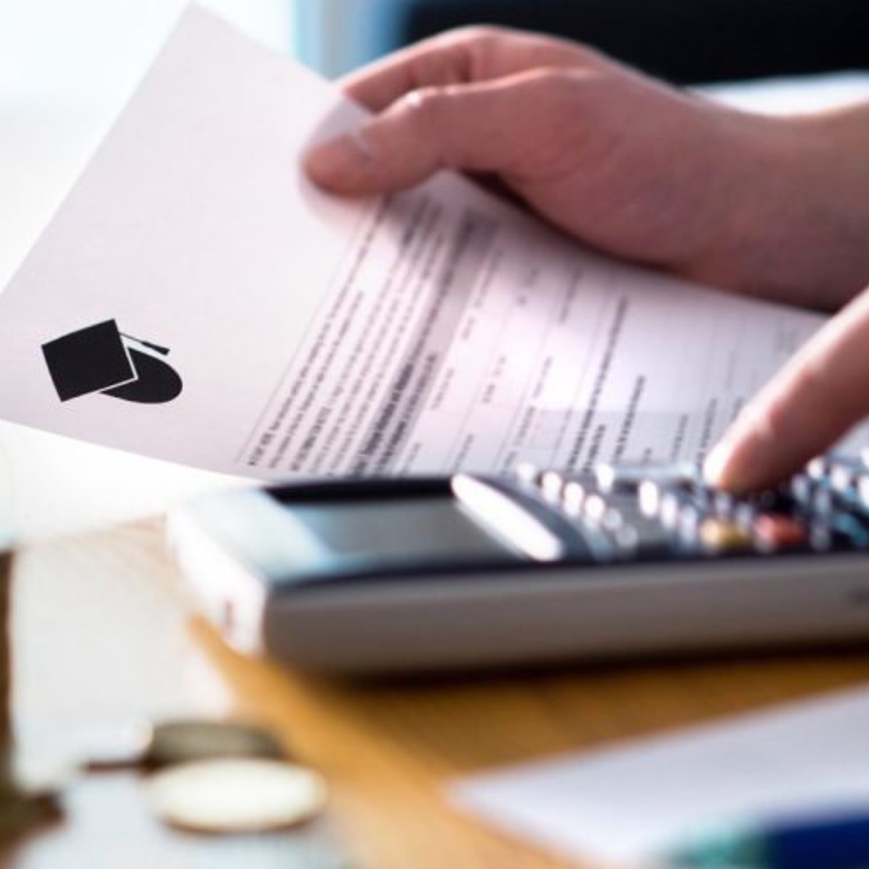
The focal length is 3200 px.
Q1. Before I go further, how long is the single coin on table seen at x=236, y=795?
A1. 24 millimeters.

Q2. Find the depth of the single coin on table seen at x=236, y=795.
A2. 437 millimeters.

